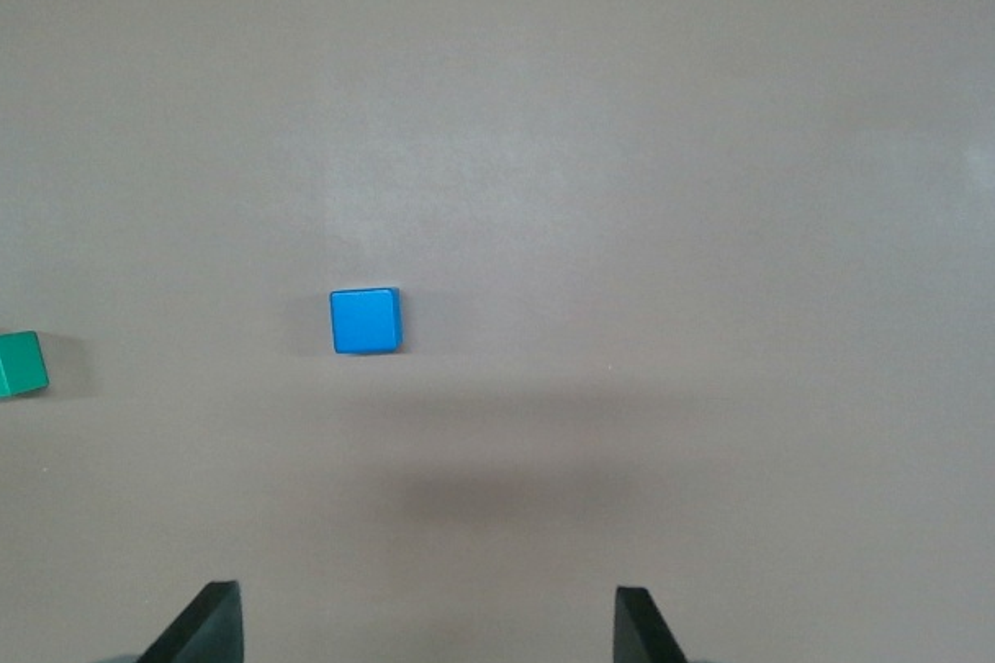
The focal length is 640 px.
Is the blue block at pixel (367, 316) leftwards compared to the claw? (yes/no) Yes
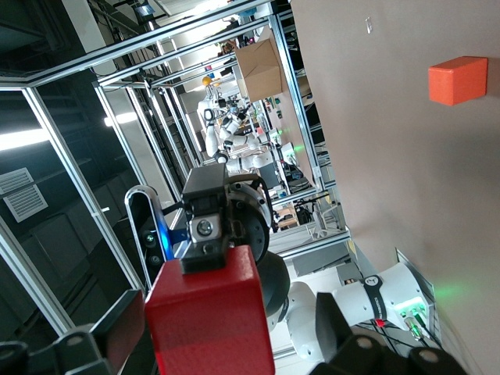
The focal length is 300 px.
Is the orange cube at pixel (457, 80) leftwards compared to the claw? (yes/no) No
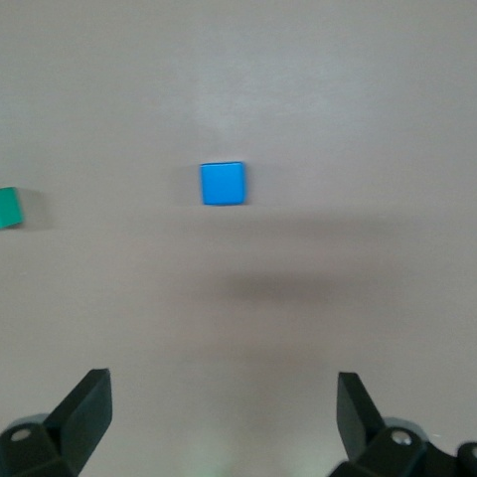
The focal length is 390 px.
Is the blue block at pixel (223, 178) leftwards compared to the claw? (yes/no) Yes
